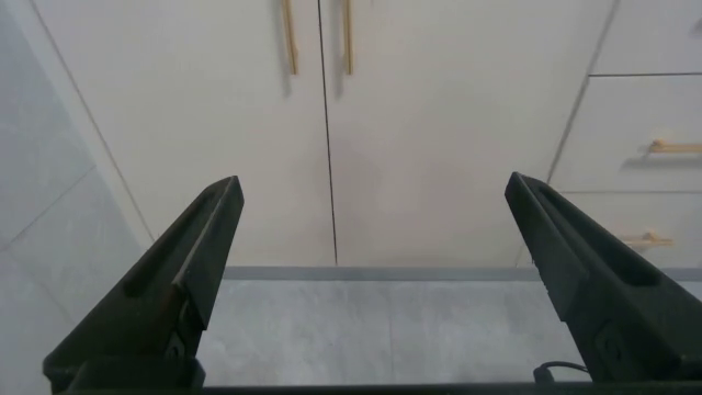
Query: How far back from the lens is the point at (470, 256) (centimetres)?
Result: 78.0 cm
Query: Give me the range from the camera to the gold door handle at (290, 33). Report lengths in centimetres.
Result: 50.6 cm
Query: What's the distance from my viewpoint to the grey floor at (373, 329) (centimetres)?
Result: 80.9 cm
